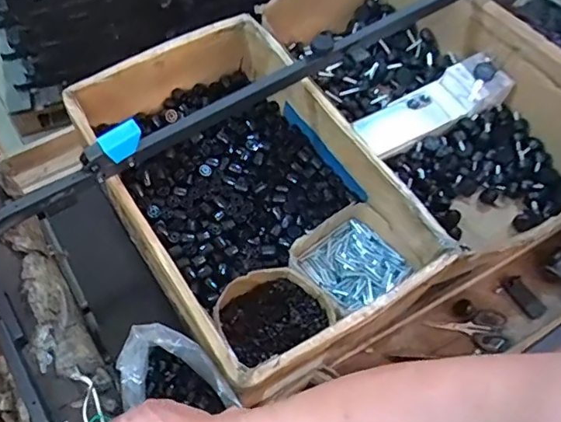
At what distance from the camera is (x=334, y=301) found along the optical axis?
31.17 inches

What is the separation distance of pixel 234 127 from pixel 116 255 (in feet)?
1.060

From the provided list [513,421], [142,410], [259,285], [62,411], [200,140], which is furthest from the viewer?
[200,140]

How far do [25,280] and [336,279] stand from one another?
0.451 metres

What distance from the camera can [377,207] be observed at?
84.7 cm

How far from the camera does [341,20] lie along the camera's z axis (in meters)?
1.163

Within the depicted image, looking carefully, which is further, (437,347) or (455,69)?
(455,69)

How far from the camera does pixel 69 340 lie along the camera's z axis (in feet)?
2.043

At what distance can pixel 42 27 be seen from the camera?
1576 mm

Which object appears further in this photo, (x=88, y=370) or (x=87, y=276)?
(x=87, y=276)

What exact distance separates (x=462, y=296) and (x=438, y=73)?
419 mm

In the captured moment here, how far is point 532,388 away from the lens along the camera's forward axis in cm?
40.0

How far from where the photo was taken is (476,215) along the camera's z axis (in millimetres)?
952

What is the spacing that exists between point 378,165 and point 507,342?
35.3 centimetres

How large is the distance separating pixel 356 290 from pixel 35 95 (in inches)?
55.59

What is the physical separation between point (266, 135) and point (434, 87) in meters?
0.303

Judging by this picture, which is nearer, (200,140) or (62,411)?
(62,411)

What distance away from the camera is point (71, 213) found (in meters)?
0.956

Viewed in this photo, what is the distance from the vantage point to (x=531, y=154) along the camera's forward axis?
3.165 feet

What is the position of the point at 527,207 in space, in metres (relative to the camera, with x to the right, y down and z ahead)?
(0.395, -0.005, 0.946)

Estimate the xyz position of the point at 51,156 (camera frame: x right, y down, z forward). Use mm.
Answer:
(-433, -103, 975)

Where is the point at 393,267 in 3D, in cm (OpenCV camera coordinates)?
(16.5, 8.6, 84.2)

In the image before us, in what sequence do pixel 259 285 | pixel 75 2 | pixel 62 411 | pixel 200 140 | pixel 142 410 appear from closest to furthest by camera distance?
pixel 142 410
pixel 62 411
pixel 259 285
pixel 200 140
pixel 75 2
